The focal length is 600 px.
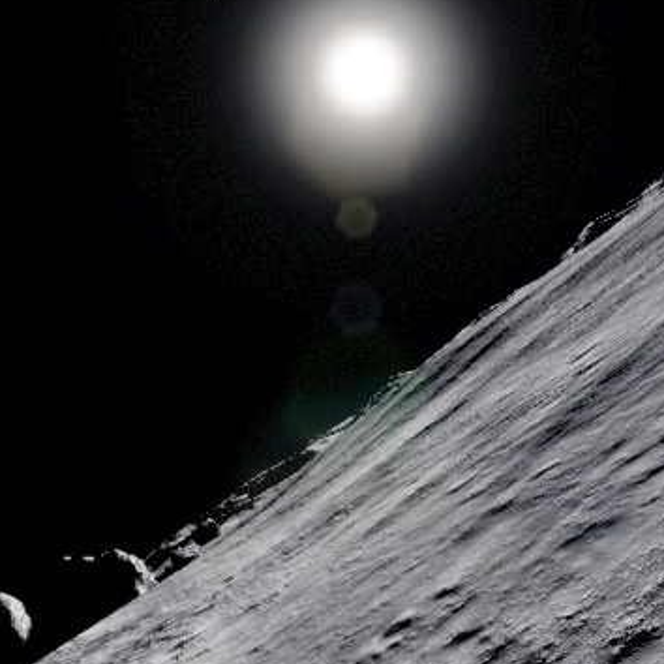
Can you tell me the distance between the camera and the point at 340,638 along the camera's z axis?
12.9 m

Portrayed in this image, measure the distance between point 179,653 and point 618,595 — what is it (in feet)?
69.6

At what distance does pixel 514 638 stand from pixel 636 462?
12.7 ft

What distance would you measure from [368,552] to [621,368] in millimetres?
9009

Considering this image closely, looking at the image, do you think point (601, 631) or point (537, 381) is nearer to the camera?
point (601, 631)

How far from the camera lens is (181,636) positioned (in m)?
28.3

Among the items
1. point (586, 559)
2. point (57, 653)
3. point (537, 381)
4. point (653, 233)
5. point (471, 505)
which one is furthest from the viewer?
point (57, 653)

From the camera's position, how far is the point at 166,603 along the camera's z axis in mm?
50476

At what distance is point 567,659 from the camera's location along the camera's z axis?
22.5 ft

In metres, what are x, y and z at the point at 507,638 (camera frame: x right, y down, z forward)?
(2.28, 3.86, 8.17)

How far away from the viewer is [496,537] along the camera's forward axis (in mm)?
11875

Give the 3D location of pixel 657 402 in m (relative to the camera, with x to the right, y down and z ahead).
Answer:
(6.57, 1.35, 12.07)

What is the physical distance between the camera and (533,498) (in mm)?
12326

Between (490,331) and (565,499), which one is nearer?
(565,499)

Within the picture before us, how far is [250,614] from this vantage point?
2255cm

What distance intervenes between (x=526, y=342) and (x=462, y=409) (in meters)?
9.53

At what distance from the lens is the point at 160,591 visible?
197ft

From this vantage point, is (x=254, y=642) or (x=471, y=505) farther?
(x=254, y=642)

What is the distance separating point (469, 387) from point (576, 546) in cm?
3387

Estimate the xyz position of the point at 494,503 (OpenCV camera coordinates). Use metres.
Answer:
(3.68, 3.74, 13.89)

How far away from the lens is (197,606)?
3532cm

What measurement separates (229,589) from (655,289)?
2540 centimetres

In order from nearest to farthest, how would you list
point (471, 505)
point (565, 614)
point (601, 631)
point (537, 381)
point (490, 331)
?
point (601, 631), point (565, 614), point (471, 505), point (537, 381), point (490, 331)
